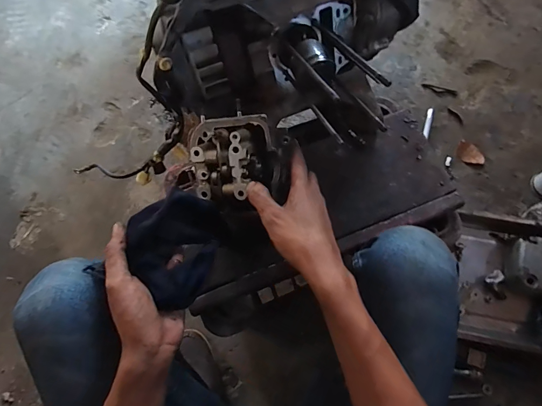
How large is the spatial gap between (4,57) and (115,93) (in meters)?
0.33

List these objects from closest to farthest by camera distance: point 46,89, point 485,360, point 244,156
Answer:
1. point 244,156
2. point 485,360
3. point 46,89

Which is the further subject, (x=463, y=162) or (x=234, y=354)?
(x=463, y=162)

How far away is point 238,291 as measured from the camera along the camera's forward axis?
479 millimetres

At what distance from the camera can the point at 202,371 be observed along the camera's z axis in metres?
0.66

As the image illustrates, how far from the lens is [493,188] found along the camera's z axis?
0.79m

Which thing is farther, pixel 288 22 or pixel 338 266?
pixel 288 22

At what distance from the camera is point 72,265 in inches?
15.05

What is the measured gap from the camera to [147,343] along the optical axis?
1.098 feet

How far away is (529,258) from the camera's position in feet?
2.23

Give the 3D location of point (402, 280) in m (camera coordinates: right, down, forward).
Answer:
(0.139, 0.082, 0.357)

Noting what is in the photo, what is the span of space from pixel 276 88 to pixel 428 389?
0.41 m

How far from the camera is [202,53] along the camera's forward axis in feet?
1.39

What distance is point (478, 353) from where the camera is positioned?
67.9 cm

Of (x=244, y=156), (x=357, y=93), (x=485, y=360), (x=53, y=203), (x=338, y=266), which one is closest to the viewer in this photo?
(x=338, y=266)

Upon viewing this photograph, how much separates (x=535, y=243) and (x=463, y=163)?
0.23 m

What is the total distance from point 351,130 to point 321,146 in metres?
0.05

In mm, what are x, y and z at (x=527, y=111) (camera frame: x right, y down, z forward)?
(653, -234, 853)

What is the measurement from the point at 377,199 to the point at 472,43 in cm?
70.6

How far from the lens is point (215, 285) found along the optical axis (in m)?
0.47

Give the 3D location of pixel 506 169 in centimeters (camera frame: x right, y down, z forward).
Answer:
(56.2, -8.0, 80.3)

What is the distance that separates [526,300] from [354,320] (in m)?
0.62

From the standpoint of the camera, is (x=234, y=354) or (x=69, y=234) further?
(x=69, y=234)
